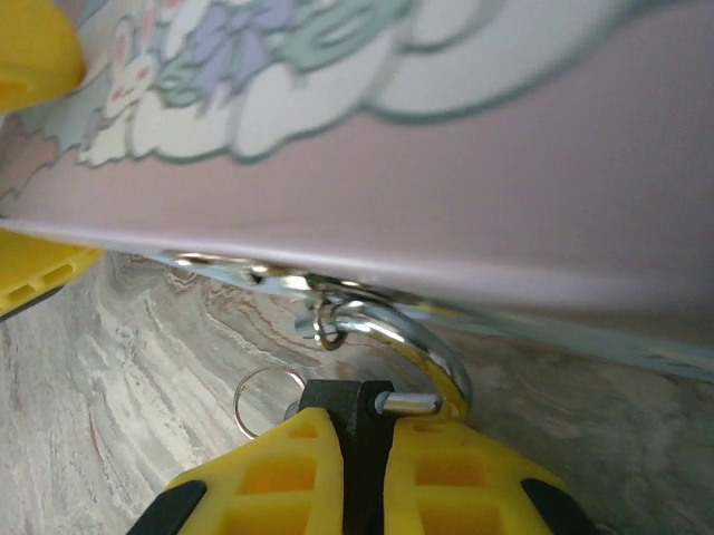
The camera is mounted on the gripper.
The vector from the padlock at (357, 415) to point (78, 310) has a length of 20.0 centimeters.
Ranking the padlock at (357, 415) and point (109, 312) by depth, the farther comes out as point (109, 312).
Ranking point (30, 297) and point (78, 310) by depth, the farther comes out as point (78, 310).
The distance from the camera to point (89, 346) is 20.5 centimeters.
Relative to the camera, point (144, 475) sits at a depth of 15.5 centimeters.
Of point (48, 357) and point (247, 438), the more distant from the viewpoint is point (48, 357).
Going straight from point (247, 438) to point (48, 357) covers 16.2 centimeters.
